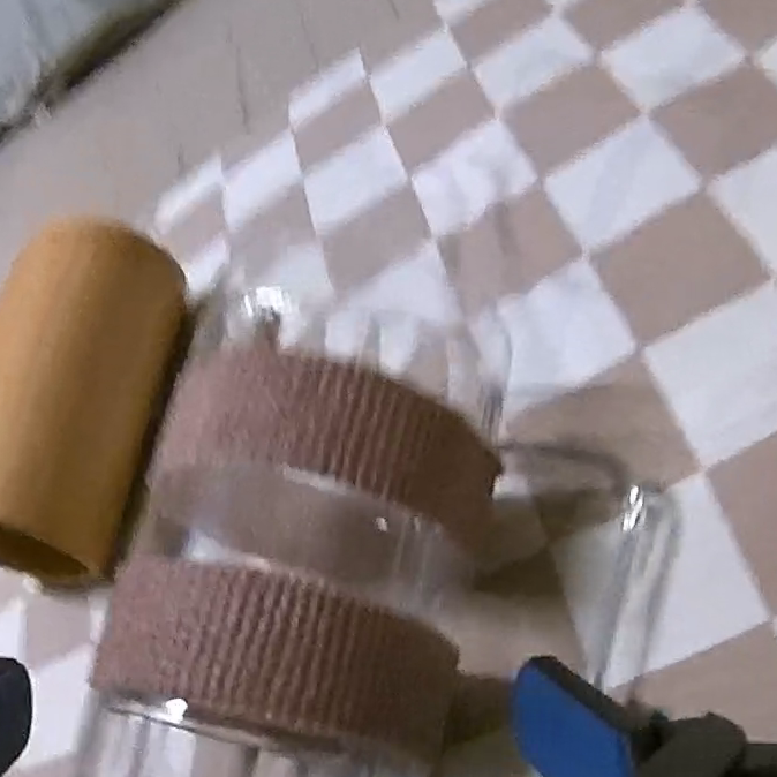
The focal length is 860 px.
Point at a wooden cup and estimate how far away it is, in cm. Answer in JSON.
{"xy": [34, 464], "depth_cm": 26.7}
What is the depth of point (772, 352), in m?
0.17
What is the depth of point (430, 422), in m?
0.14
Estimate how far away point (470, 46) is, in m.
0.30
